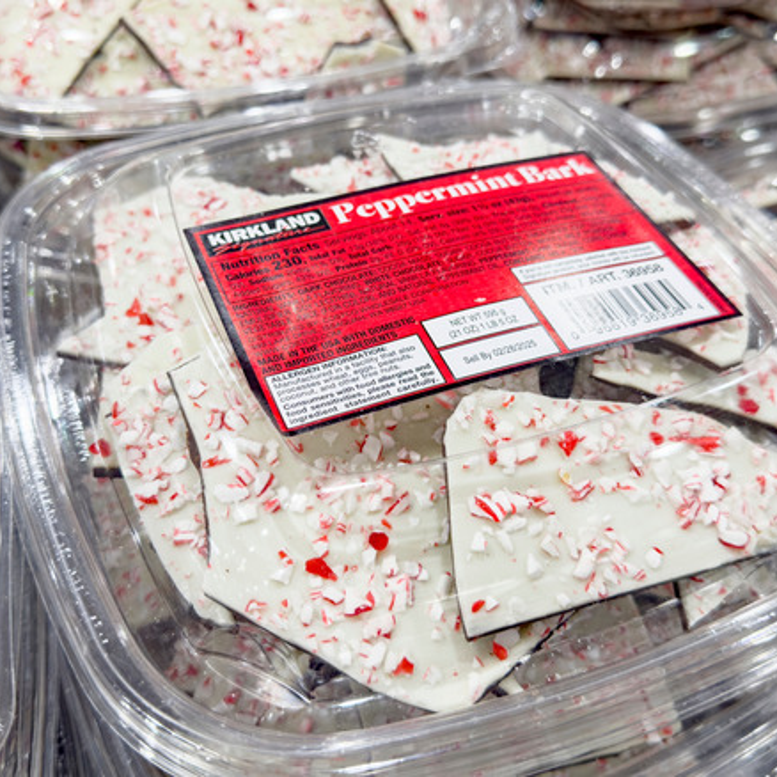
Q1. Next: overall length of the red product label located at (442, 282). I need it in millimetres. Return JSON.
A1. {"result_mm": 103}

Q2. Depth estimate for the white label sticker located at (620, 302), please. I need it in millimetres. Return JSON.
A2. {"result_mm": 233}

